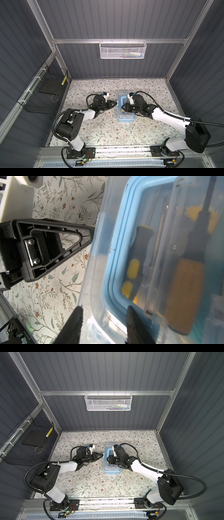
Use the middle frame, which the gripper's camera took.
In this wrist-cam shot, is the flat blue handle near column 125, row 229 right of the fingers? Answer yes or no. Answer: Yes.
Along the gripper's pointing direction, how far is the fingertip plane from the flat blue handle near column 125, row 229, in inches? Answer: 1.6 in ahead.
